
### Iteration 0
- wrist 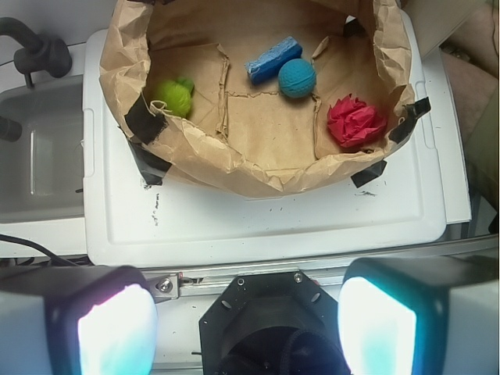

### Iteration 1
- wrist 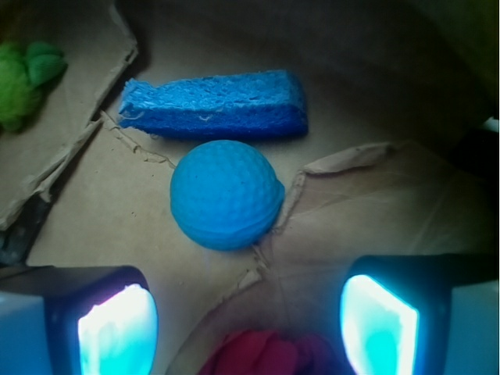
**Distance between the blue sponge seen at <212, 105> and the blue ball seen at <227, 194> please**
~0.034 m

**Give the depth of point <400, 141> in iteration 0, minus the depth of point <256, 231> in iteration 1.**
0.081 m

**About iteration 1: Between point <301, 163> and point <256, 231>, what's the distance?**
~0.040 m

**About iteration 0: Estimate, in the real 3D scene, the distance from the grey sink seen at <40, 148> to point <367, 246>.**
~0.427 m

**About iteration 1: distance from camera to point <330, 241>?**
~0.105 m

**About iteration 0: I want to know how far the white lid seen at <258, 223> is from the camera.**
~0.289 m

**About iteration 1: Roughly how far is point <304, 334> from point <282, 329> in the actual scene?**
~0.009 m

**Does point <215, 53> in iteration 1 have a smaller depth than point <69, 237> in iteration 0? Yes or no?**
yes

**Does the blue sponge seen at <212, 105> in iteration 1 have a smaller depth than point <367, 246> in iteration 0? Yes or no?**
yes

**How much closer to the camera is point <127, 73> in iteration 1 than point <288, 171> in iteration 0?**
0.166 m

